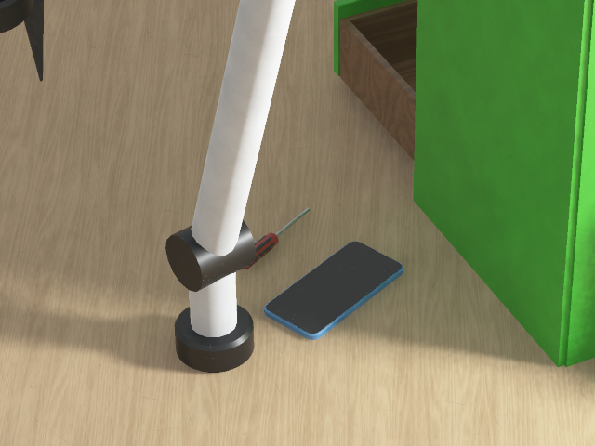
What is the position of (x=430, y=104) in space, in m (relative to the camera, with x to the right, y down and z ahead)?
(0.136, -0.121, 2.507)

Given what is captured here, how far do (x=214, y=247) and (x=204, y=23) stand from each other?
0.633 m

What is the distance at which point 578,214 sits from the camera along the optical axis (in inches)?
90.15

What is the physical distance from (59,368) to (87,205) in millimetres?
261

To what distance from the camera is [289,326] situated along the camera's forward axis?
8.047 feet

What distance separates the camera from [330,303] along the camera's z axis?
247.5cm

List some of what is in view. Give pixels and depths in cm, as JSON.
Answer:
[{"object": "screwdriver", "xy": [272, 239], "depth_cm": 255.0}]

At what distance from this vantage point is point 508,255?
2.439 metres

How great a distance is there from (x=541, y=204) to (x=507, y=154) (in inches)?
2.70

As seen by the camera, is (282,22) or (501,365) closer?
(282,22)

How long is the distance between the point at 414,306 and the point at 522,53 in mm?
328

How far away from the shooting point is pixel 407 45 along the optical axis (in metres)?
2.784

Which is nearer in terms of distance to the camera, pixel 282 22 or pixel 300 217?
pixel 282 22

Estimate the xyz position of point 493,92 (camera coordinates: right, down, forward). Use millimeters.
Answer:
(189, -126, 2364)

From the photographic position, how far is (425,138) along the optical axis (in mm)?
2545

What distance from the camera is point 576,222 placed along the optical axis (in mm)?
2296

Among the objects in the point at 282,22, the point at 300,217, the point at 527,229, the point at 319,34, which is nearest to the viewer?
the point at 282,22

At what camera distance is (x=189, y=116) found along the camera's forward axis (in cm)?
274.6
